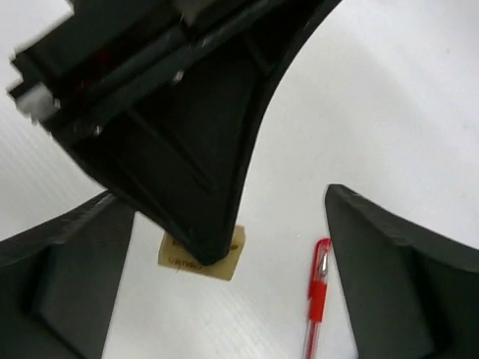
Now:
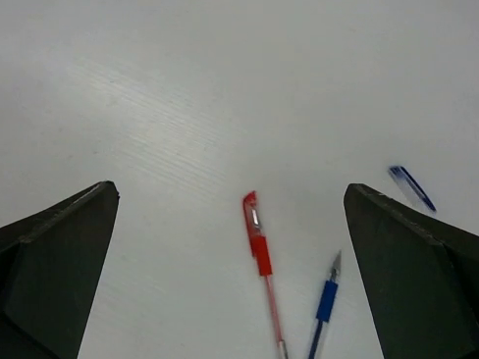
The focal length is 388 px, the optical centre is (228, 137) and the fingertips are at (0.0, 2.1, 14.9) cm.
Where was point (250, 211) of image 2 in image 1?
[322, 256]
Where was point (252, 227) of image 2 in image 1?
[317, 272]
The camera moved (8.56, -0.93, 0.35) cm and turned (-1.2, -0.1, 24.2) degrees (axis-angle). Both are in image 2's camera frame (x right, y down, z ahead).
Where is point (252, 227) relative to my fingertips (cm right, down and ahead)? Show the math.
In image 1: (317, 272)
Lens distortion: small
Without the rotation = (317, 272) rotated by (1.2, 0.1, -24.2) degrees = (363, 215)
Parallax in x = 363 - 252 = 111 px
Pixels from centre = 363 - 228 = 135 px
Depth = (focal length × move right - pixels from centre × move ahead) / parallax = (388 × 8.56 - 135 × 0.35) / 111 = (3321.28 - 47.25) / 111 = 3274.03 / 111 = 29.5 cm
Right of the camera = (x - centre x) × depth / focal length = (252 - 228) × 29.5 / 388 = 1.8 cm
Down from the camera = (y - centre y) × depth / focal length = (227 - 137) × 29.5 / 388 = 6.8 cm
From the fingertips = (right, down, depth) - fingertips = (1.8, 6.8, 29.5) - (0.0, 2.1, 14.9) = (1.8, 4.7, 14.6) cm
Between the fingers? no
